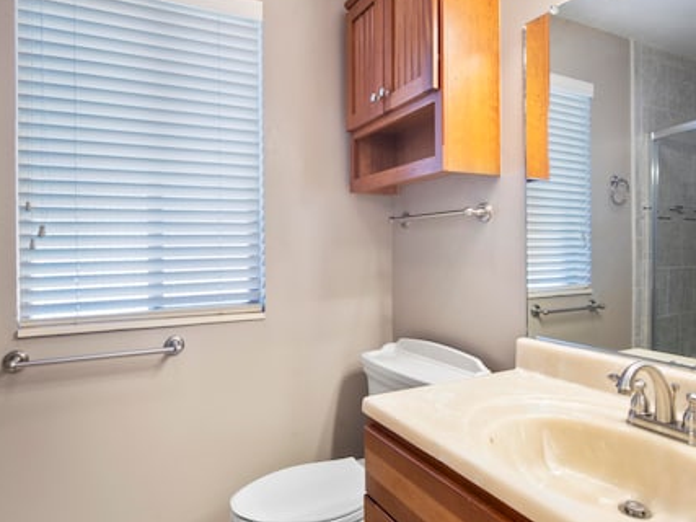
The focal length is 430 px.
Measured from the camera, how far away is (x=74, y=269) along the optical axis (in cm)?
145

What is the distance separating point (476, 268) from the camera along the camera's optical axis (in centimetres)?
150

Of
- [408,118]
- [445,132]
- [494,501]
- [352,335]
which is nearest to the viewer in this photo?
[494,501]

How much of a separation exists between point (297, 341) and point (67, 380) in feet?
2.60

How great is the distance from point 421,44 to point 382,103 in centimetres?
26

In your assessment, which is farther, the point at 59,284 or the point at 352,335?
the point at 352,335

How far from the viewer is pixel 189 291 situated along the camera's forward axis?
63.4 inches

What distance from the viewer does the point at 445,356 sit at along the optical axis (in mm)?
1532

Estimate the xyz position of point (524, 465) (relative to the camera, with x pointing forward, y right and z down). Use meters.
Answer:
(0.86, 0.36, 0.42)

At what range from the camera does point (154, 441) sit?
1526mm

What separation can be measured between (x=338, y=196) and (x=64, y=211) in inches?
38.9

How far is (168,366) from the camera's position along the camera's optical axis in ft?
5.07

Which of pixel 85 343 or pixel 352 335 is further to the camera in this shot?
pixel 352 335

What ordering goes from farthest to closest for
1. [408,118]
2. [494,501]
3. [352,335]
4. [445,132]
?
[352,335], [408,118], [445,132], [494,501]

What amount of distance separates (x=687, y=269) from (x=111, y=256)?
5.46 ft

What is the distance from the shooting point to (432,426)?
823mm

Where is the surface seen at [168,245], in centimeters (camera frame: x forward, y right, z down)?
(157, -65, -5)

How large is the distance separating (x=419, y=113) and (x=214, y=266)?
93cm

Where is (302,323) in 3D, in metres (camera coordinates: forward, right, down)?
(1.78, -0.19, 0.26)

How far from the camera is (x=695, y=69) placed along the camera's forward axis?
3.03 ft

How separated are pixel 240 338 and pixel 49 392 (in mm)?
621

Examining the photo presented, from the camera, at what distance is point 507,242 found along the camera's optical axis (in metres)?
1.37
